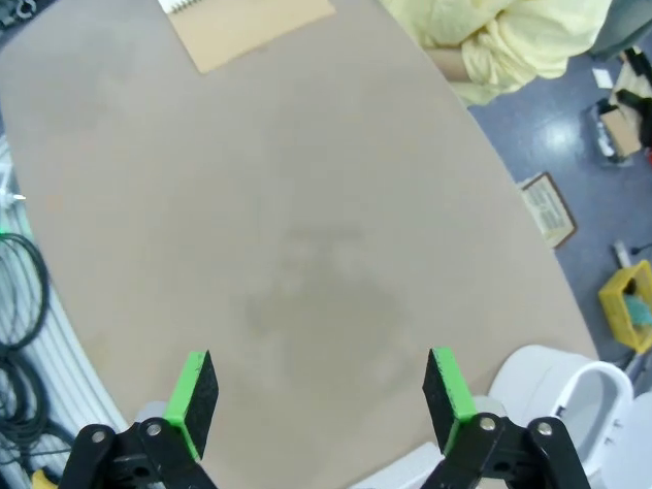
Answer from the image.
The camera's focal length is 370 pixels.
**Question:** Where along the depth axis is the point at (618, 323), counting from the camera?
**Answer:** About 1285 millimetres.

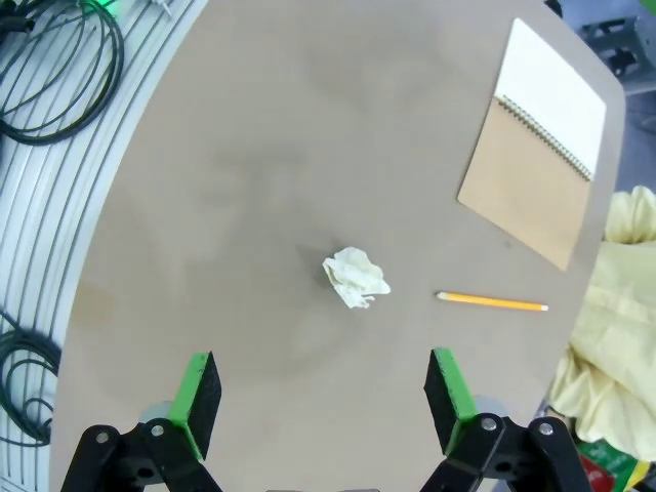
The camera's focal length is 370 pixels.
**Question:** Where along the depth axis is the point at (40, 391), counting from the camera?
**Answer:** About 408 millimetres.

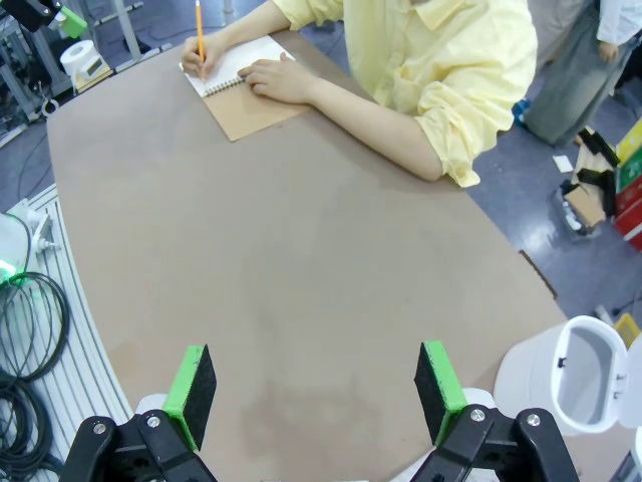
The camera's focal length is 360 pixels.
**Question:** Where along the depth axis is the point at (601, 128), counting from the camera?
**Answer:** About 2120 millimetres.

